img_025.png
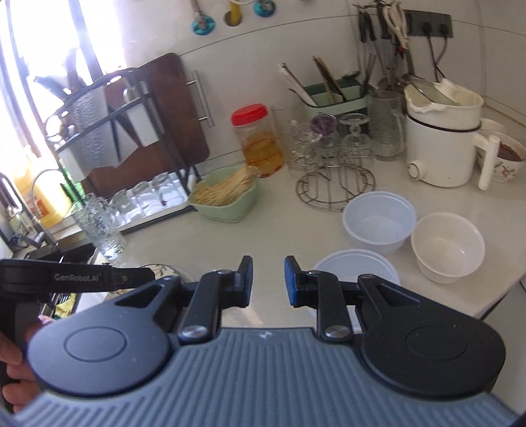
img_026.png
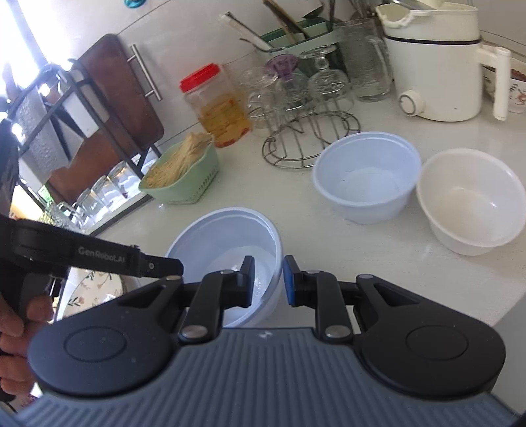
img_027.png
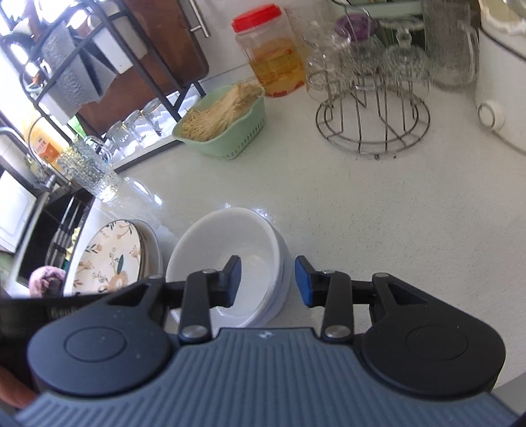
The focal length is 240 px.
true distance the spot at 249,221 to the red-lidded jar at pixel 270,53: 33.0 centimeters.
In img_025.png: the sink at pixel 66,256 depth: 62.0 centimeters.
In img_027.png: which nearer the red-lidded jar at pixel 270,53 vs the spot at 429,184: The spot at 429,184.
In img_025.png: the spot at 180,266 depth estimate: 43.4 centimeters.
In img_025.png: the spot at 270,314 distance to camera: 31.3 centimeters.
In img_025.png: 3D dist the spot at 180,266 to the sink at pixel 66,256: 57.4 centimeters.
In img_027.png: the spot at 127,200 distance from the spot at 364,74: 47.5 centimeters.
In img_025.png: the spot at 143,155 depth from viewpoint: 55.8 centimeters.
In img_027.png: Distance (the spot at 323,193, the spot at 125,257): 28.1 centimeters.
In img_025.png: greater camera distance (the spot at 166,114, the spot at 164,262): The spot at 166,114.
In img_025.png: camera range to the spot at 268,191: 55.8 centimeters.
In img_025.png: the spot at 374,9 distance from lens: 41.7 centimeters.
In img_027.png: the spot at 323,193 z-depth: 27.3 centimeters.
